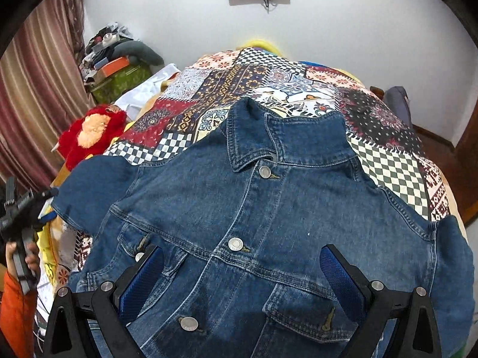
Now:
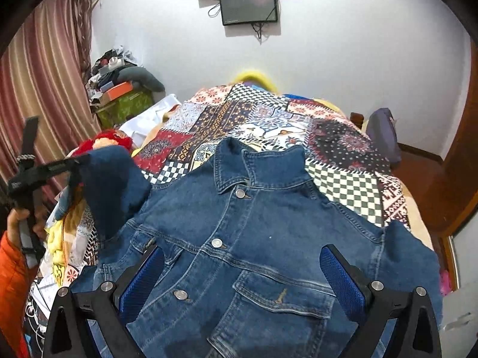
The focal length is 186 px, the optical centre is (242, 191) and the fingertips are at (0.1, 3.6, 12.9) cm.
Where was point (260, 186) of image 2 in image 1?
[292, 162]
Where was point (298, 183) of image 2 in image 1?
[341, 160]
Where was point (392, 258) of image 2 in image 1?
[446, 262]
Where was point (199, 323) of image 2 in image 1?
out of view
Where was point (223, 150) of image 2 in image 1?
[239, 113]
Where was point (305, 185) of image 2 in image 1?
[349, 162]
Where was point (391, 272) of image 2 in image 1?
[447, 280]
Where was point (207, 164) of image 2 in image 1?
[216, 133]
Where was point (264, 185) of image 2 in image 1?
[297, 161]
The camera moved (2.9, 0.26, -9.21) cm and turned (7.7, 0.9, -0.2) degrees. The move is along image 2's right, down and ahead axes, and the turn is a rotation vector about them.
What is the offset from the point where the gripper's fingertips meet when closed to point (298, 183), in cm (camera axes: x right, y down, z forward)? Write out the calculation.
Match in image 1: (341, 160)
Lens distortion: too large to triangulate
Estimated depth ≈ 31.7 cm
Right of the camera ≈ 10.0 cm
Down from the camera ≈ -1.4 cm
Offset = (right, down, depth) − fingertips = (10.0, -1.4, 31.7) − (0.1, 3.6, 12.9) = (9.9, -5.0, 18.8) cm
Would the fingertips close on that exact spot? no
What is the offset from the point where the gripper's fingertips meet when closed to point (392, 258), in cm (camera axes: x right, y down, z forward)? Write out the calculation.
Match in image 1: (446, 262)
Lens distortion: too large to triangulate
Estimated depth ≈ 17.9 cm
Right of the camera ≈ 20.6 cm
Down from the camera ≈ 9.2 cm
Offset = (right, down, depth) − fingertips = (20.6, 9.2, 17.9) − (0.1, 3.6, 12.9) = (20.5, 5.6, 5.0) cm
Would the fingertips close on that exact spot? no
